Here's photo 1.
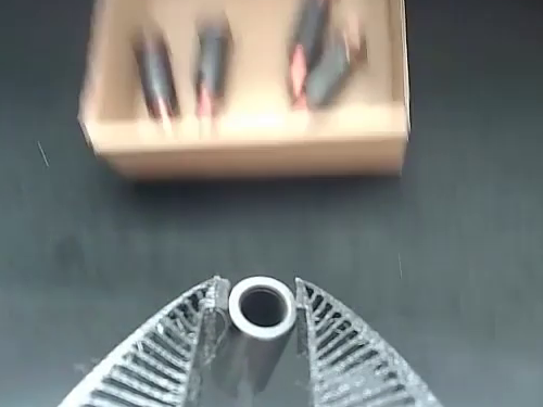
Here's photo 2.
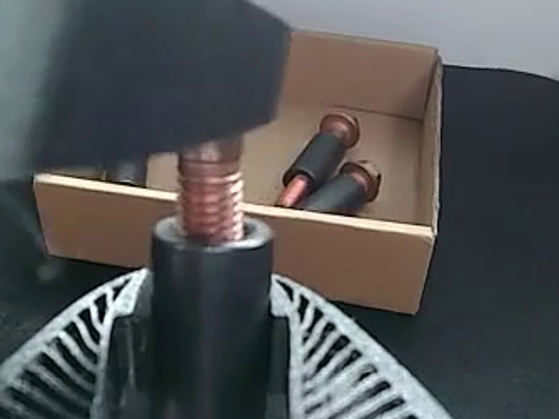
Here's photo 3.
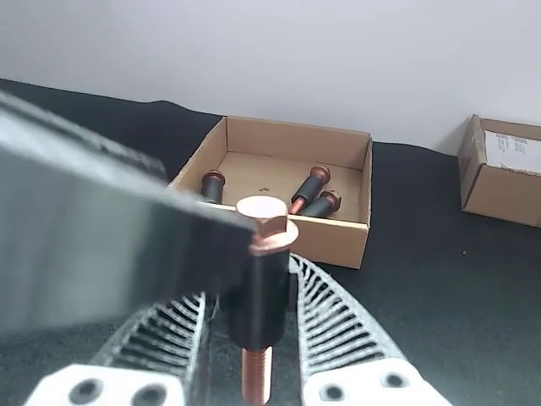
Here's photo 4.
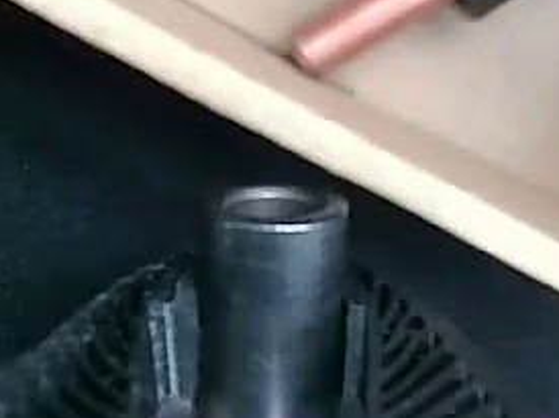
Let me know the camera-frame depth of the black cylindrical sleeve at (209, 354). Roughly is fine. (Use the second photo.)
It's about 12 centimeters away.

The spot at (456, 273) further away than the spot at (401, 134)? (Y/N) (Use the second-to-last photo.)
N.

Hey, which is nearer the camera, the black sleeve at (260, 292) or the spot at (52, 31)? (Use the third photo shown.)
The black sleeve at (260, 292) sits closer.

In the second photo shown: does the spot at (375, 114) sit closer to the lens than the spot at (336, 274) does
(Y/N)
N.

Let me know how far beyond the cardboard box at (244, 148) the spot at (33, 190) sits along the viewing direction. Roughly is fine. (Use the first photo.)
I'd say 5 centimeters.

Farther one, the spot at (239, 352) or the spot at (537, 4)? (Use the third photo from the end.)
The spot at (537, 4), by depth.

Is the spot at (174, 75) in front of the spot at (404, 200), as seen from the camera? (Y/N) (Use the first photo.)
N.

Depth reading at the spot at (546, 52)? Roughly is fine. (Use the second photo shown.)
I'd say 45 centimeters.

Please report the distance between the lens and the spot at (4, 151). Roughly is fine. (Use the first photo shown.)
I'd estimate 30 centimeters.

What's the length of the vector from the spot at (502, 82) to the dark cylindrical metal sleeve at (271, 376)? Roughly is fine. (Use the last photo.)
Roughly 7 centimeters in a straight line.

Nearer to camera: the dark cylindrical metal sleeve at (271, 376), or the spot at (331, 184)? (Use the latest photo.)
Going with the dark cylindrical metal sleeve at (271, 376).

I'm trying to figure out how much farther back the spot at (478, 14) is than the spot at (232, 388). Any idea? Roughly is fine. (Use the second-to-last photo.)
15 centimeters, approximately.

